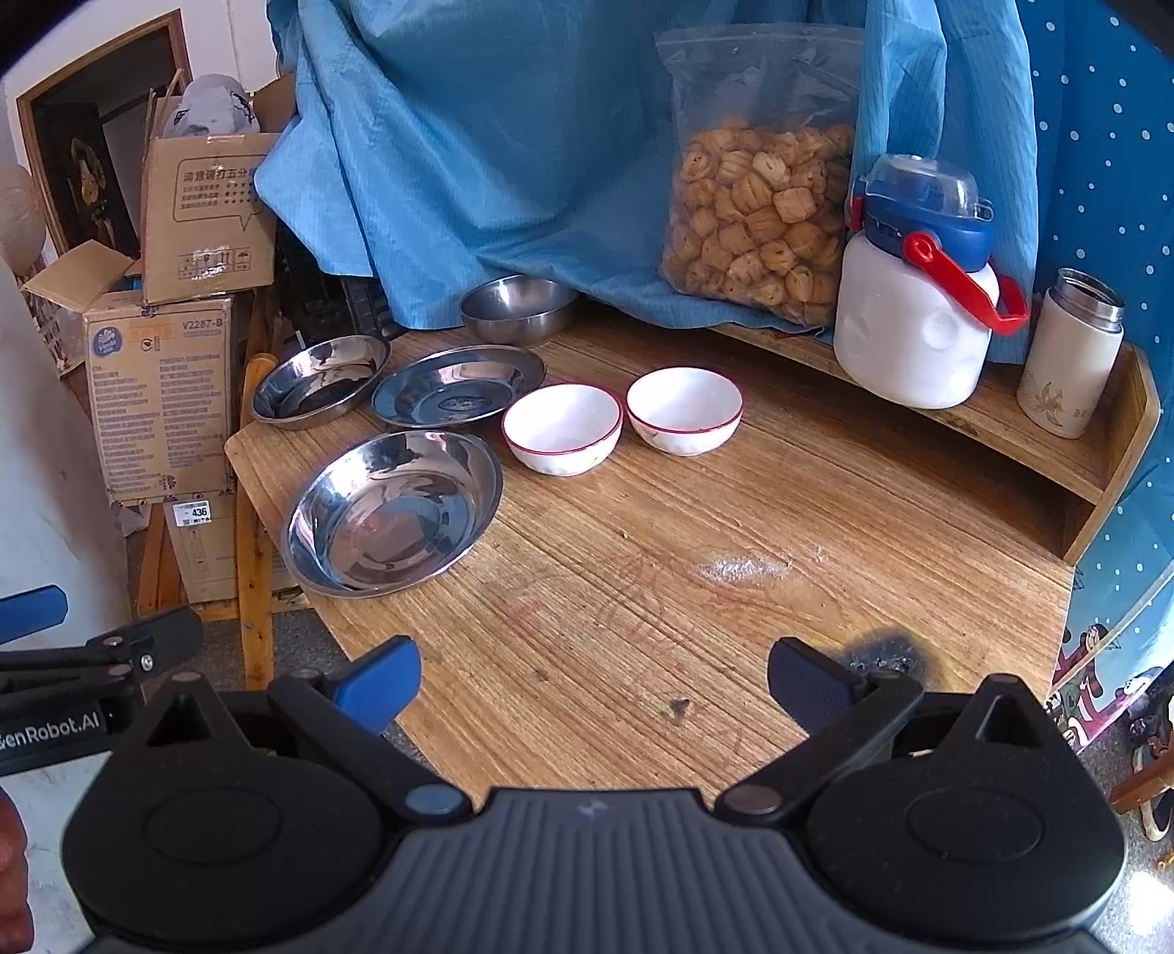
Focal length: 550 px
On the image's horizontal axis, does the bowl @ (687, 412) fall left or right of the white container @ (907, 343)? left
The blue cloth @ (462, 144) doesn't move. Which way, right or left, does the white container @ (907, 343) need to travel in the image to reach it? left
is the bowl @ (687, 412) too wide for a gripper opening of 4 centimetres? Answer yes or no. yes
Would carrying the white container @ (907, 343) to the blue cloth @ (462, 144) move it farther from the camera or closer to the camera? farther
If the robot picked up the bowl @ (687, 412) and carried it over to the blue cloth @ (462, 144), would it move up or down in the image? up
i need to know: does the bowl @ (687, 412) go farther from the camera or closer to the camera when it's moved to the white container @ (907, 343)? closer
